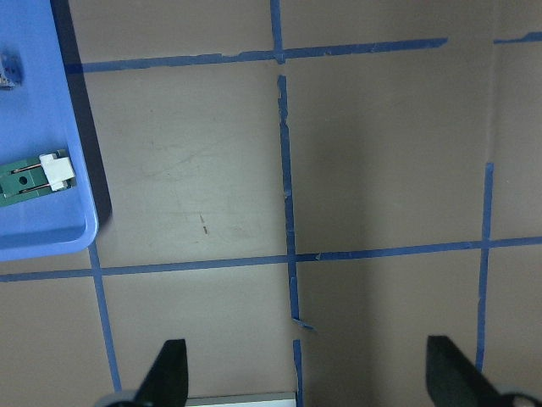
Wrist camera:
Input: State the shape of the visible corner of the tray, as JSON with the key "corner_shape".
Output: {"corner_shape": "rounded"}
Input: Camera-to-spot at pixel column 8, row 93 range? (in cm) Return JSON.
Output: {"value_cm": 43.4}
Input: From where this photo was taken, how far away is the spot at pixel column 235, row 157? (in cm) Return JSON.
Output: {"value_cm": 45.6}
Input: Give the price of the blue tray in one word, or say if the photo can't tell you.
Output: Unknown
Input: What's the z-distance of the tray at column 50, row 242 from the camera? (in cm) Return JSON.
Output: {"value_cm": 45.1}
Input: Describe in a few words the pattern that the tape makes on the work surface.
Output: A grid of blue lines
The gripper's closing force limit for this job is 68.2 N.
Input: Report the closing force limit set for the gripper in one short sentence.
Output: The closing force limit is 68.2 N.
